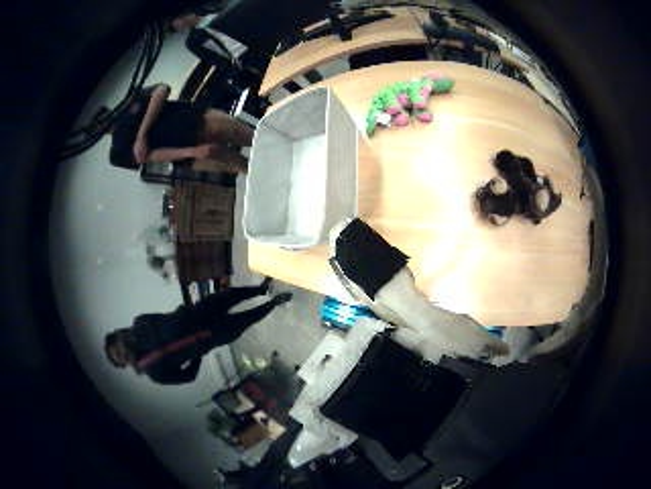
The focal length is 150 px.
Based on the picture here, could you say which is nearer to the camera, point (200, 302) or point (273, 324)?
point (200, 302)

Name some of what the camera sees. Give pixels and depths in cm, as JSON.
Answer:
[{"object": "empty grey container", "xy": [342, 168], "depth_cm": 29.4}]

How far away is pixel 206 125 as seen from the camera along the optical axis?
2.062ft

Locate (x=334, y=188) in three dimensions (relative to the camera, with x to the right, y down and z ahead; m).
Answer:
(0.024, -0.095, 0.269)

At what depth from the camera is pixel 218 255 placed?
6.799ft

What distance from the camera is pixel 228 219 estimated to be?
2116 millimetres

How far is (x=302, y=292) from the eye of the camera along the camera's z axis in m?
1.501

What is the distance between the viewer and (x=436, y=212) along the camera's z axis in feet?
0.918

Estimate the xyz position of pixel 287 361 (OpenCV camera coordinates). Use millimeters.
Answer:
(-445, 1597, 1672)

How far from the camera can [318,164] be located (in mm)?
422

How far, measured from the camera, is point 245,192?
201.8cm

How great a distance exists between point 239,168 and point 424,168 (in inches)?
47.48

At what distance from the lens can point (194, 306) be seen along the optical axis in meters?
0.847

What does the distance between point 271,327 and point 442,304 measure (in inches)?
79.50

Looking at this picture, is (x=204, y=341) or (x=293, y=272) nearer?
(x=293, y=272)

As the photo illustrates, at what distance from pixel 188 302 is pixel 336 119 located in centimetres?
275.7

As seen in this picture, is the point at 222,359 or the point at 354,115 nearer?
the point at 354,115

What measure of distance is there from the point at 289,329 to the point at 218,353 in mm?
2162
